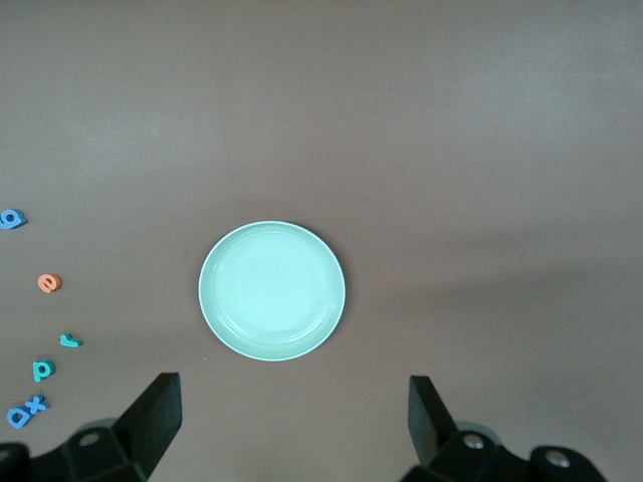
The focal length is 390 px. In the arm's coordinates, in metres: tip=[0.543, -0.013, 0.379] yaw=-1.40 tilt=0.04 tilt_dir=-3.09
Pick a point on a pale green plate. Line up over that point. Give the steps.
Pale green plate: pixel (271, 281)
Spot straight below the gripper: (314, 245)
Error right in the picture ≈ -0.061 m
Error up in the picture ≈ -0.052 m
Picture right, in the arm's axes = (cos(yaw), sin(yaw)) = (cos(-1.40), sin(-1.40)) = (0.170, -0.985)
Picture up, in the arm's axes = (-sin(yaw), cos(yaw)) = (0.985, 0.170)
Move = error right · picture right + error up · picture up = -0.061 · (0.170, -0.985) + (-0.052) · (0.985, 0.170) = (-0.062, 0.051) m
New position = tip + move = (0.543, -0.013) + (-0.062, 0.051) = (0.481, 0.038) m
Distance to move = √((-0.062)² + 0.051²) = 0.080 m
Lined up already (within 0.02 m)? 0.080 ≥ 0.02, so no
